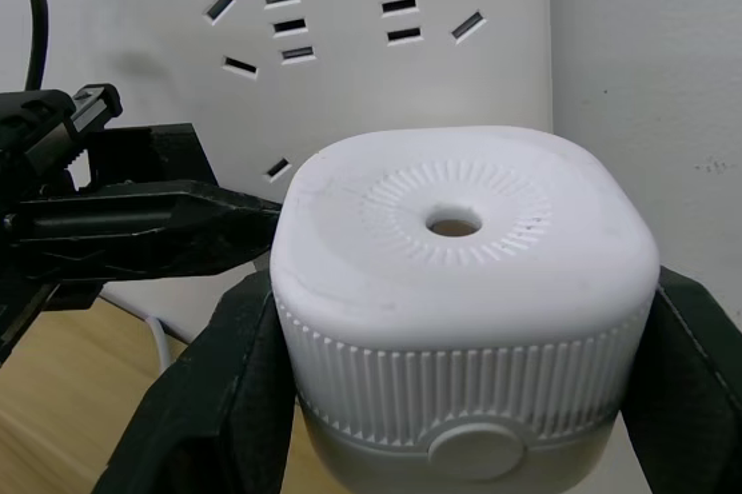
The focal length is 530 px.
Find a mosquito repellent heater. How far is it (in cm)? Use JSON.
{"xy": [458, 285], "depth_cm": 6.7}
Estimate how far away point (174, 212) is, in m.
0.125
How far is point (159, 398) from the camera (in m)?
0.062
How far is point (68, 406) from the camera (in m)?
0.361
